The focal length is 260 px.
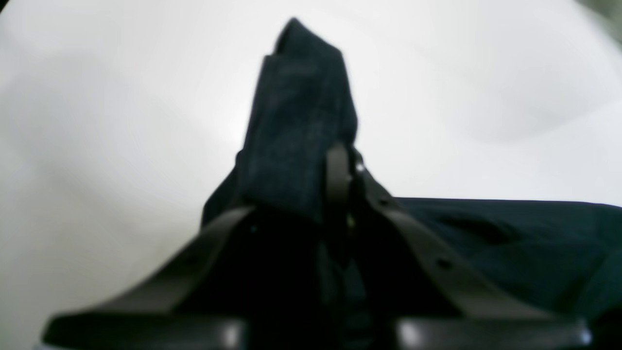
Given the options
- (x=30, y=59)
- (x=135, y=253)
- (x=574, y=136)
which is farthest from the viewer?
(x=574, y=136)

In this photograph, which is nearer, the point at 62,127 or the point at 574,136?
the point at 62,127

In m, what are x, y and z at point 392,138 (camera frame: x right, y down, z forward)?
(0.076, -0.039, 0.262)

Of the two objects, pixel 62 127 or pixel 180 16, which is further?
pixel 180 16

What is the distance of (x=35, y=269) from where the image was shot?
0.559 ft

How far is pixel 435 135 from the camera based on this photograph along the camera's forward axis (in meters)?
0.273

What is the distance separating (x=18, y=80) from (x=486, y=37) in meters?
0.528

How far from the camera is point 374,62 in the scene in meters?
0.302

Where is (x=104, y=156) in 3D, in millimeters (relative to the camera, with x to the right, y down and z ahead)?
(-168, -17, 208)

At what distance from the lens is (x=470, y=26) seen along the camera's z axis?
367 mm

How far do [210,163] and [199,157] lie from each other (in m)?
0.010

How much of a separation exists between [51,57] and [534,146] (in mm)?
498

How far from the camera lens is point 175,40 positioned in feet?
0.879

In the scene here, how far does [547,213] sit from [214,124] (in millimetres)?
323

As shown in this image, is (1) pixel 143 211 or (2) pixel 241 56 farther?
(2) pixel 241 56

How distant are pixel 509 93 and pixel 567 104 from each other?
9.0 centimetres

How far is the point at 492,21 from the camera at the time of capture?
1.260ft

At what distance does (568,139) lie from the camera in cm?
30.9

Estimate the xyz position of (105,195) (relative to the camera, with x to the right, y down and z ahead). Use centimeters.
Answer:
(-15.8, 1.3, 19.6)

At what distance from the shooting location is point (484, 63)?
1.109 ft

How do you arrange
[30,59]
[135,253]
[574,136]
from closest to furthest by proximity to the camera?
[135,253] < [30,59] < [574,136]

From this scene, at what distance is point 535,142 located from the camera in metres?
0.296

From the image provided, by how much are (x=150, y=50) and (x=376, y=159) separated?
0.246 m
